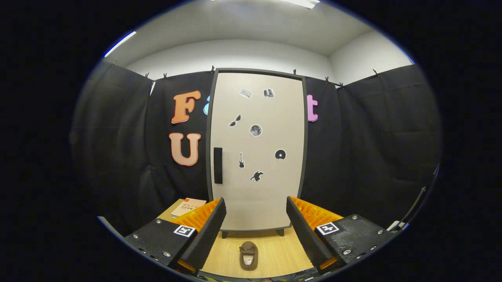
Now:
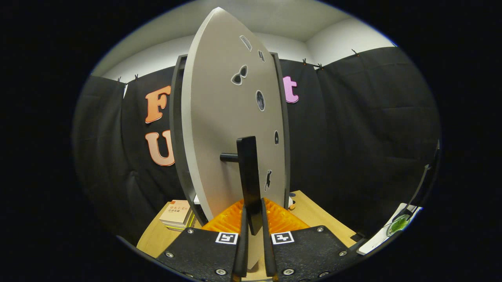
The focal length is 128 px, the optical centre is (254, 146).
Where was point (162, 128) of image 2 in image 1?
[187, 130]
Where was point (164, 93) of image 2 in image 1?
[192, 97]
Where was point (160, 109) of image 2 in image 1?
[187, 112]
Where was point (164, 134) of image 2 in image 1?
[188, 136]
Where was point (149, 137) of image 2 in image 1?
[173, 136]
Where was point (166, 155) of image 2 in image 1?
[187, 156]
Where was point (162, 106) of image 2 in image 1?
[189, 110]
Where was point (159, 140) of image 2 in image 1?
[182, 141]
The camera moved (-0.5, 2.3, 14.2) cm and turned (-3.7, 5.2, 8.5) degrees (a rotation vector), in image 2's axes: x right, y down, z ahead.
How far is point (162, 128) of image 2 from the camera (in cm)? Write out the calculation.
Same point in image 1: (187, 130)
Lens distortion: too large to triangulate
Depth ~ 69.9 cm
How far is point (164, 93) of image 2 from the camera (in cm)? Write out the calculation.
Same point in image 1: (192, 97)
Lens distortion: too large to triangulate
Depth ~ 67.3 cm
